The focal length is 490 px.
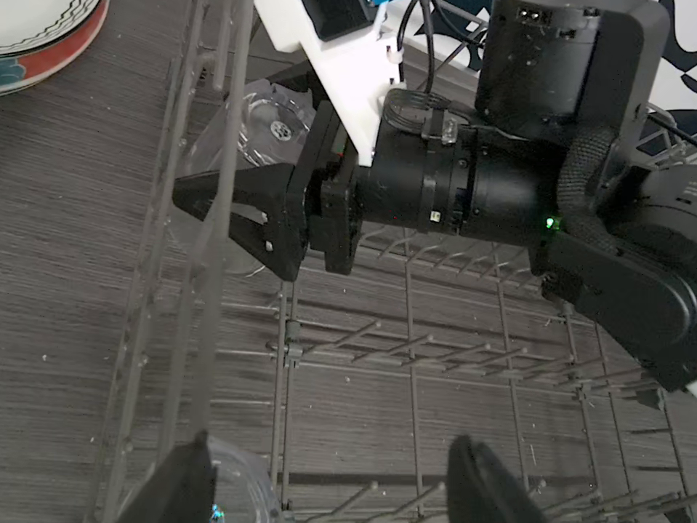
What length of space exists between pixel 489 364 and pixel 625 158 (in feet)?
1.043

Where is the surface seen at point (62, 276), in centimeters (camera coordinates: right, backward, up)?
(-20.0, -33.2, -0.9)

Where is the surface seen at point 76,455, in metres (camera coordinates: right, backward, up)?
(-0.170, -0.310, -0.111)

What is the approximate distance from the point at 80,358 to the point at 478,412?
0.341m

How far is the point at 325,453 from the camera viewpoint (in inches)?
15.35

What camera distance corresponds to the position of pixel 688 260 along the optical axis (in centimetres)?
19.3

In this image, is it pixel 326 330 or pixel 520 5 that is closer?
pixel 520 5

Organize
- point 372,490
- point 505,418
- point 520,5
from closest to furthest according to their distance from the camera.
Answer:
point 520,5 → point 372,490 → point 505,418

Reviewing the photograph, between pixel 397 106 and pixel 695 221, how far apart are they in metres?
0.126

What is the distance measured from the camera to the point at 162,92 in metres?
0.412

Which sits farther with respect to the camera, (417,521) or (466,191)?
(417,521)

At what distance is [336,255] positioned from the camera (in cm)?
25.1

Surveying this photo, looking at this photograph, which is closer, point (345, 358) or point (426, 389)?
point (345, 358)

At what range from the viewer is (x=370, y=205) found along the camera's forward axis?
243mm

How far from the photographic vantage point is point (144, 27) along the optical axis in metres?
0.421

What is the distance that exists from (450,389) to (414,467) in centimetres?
7.7

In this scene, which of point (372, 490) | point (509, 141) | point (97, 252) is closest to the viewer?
point (509, 141)

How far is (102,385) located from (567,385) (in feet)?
1.474

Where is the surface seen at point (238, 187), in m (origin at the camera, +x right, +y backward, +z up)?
(-0.051, -0.222, 0.033)

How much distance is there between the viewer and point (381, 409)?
1.395ft

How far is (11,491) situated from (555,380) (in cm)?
48.3

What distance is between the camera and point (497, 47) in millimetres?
201

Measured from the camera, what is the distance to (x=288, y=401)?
0.383m
